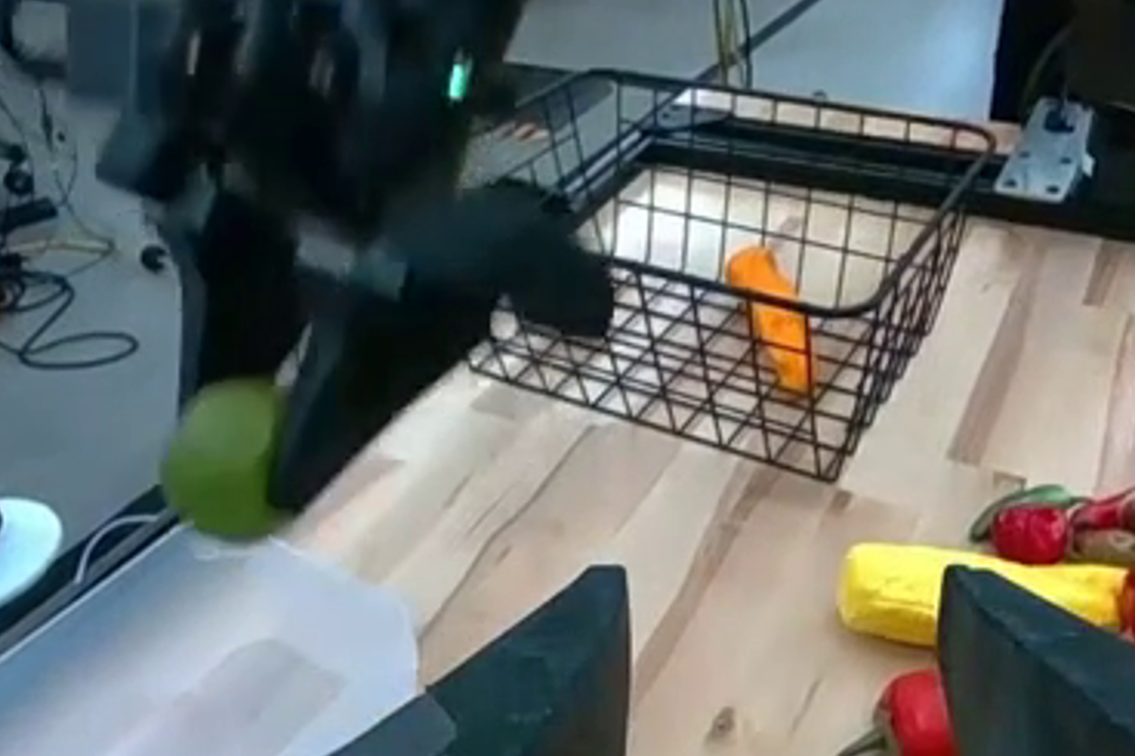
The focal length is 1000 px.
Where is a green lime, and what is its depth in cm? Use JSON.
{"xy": [232, 421], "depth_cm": 28.3}
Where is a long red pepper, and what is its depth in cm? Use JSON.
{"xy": [911, 732], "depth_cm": 36.7}
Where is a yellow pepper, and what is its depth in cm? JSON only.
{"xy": [889, 575], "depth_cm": 41.8}
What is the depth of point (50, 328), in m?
2.287
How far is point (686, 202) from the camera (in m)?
0.761
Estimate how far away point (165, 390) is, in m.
2.071
